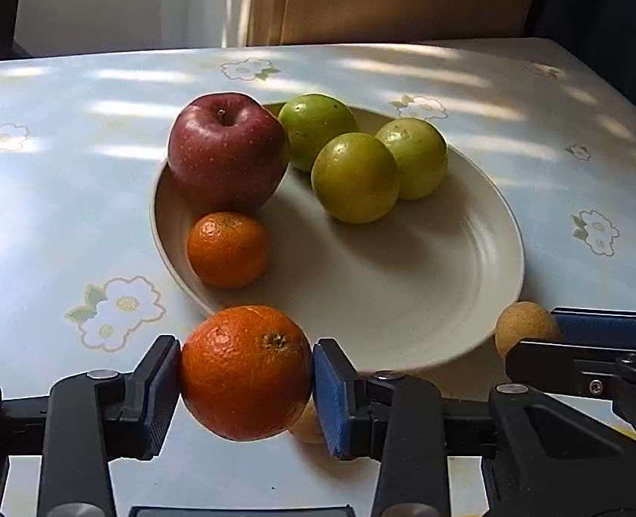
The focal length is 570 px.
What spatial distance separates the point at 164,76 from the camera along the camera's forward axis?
40.2 cm

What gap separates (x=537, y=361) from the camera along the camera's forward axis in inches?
7.39

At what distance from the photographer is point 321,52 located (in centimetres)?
47.2

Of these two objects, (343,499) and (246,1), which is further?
(246,1)

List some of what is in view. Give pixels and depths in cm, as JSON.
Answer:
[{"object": "cream plate", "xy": [407, 301], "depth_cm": 28.5}]

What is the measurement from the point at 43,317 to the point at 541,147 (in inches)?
14.71

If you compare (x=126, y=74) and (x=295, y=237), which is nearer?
(x=295, y=237)

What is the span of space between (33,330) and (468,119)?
1.135 ft

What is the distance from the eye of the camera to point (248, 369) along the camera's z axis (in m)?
0.135

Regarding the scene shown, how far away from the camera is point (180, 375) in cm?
14.0

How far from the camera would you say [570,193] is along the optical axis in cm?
38.7

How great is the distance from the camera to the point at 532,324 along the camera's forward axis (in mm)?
204

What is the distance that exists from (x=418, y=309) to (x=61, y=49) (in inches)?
38.97

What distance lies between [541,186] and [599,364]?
0.244m

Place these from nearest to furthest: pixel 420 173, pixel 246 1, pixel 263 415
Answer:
pixel 263 415
pixel 420 173
pixel 246 1

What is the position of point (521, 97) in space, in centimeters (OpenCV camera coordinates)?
(18.7, -14.1, 47.8)

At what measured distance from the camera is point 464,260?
310mm

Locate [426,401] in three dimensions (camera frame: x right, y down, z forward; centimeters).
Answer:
(2.0, 2.6, 10.1)
